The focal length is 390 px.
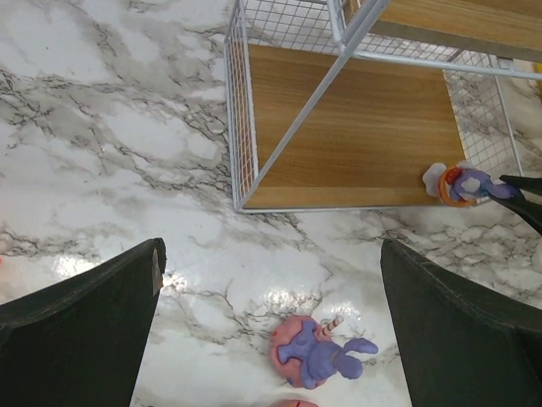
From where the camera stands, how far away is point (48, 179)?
345 mm

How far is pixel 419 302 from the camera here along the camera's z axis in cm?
10.4

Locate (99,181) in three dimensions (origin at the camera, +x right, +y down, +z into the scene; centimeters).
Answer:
(-15.6, -2.0, 35.6)

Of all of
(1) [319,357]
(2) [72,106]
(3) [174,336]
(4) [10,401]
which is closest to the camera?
(4) [10,401]

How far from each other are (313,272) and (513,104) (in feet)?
1.362

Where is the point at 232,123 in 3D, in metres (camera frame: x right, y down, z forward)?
(-0.040, -0.084, 0.409)

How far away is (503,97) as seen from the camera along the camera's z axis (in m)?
0.547

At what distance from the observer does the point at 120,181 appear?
1.188 feet

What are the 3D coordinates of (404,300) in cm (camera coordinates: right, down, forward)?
(4.1, 3.0, 11.8)

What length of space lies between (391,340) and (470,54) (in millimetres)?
430

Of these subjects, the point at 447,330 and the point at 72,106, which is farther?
the point at 72,106

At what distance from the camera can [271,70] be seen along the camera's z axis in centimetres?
42.8

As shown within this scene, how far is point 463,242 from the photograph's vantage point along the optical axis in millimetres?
451

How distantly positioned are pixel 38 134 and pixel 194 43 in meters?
0.185

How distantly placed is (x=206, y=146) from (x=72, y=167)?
124 mm

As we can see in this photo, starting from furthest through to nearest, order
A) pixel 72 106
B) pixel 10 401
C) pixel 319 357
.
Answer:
pixel 72 106, pixel 319 357, pixel 10 401

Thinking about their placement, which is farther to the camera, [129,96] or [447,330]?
[129,96]

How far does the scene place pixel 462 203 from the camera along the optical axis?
0.396 meters

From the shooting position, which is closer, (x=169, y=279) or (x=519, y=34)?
(x=519, y=34)

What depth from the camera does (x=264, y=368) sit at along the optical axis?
34.9 cm

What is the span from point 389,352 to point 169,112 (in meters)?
0.329

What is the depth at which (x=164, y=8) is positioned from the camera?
0.428 meters

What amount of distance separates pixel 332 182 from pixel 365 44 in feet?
0.691
